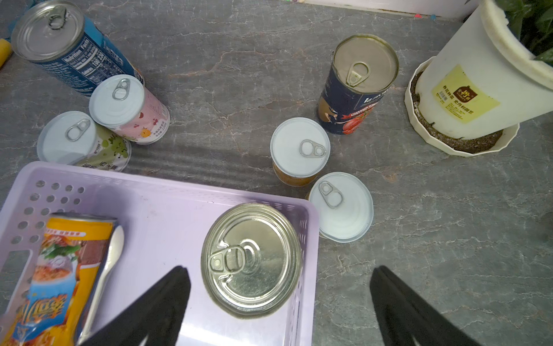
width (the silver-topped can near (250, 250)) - 8 centimetres
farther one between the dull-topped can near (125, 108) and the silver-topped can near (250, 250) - the dull-topped can
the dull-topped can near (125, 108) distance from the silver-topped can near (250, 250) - 25 centimetres
